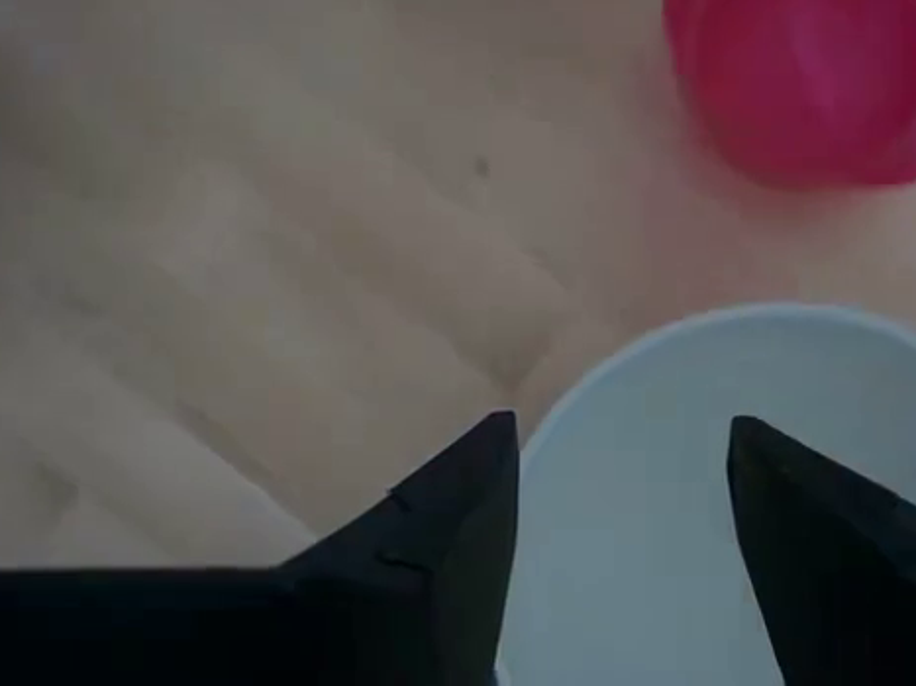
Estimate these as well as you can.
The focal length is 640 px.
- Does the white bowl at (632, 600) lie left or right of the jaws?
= right
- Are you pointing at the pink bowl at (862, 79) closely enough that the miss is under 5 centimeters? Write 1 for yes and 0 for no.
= 0
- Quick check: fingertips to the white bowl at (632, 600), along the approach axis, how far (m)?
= 0.068
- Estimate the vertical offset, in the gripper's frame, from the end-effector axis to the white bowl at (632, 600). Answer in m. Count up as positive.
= -0.097
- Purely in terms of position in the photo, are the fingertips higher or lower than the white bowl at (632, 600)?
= higher
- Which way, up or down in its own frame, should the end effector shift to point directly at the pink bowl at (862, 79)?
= up
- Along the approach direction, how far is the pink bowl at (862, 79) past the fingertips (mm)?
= 156
